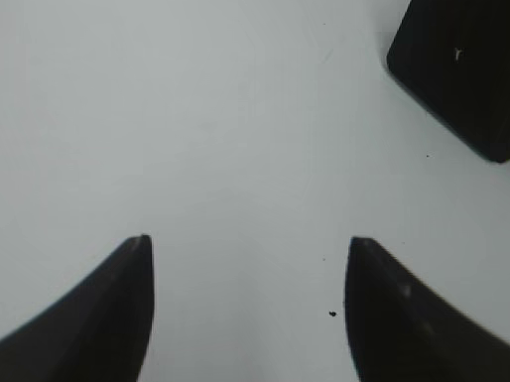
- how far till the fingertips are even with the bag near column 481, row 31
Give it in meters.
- The bag near column 481, row 31 is 0.262 m ahead.
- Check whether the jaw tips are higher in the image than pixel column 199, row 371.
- Yes.
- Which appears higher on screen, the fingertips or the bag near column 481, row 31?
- In the picture, the bag near column 481, row 31 appears higher than the fingertips.
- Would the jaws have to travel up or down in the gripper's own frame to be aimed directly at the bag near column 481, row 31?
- For pointing at the bag near column 481, row 31, the required vertical shift in the gripper's own frame is up.
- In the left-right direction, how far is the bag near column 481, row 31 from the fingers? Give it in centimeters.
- 17.1 cm right to line up with the bag near column 481, row 31.
